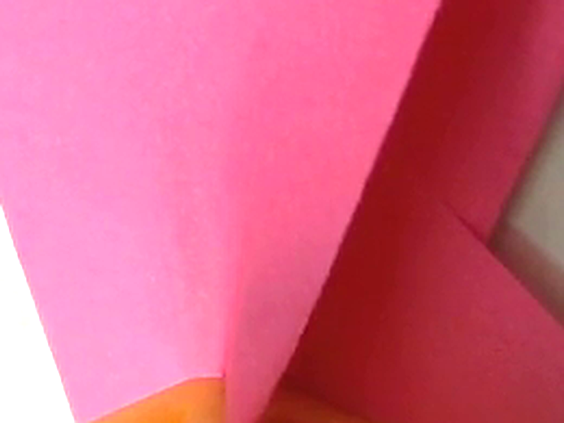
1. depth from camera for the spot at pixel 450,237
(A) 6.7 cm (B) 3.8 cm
A
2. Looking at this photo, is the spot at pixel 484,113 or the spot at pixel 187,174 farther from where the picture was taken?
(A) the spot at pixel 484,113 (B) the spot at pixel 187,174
B
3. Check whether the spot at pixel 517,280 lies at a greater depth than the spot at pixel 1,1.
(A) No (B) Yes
A
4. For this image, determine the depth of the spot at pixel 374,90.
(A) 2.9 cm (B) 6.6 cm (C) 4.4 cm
B
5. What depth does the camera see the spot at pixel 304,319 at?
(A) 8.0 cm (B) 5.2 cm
A
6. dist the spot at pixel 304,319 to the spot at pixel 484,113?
2.8 cm
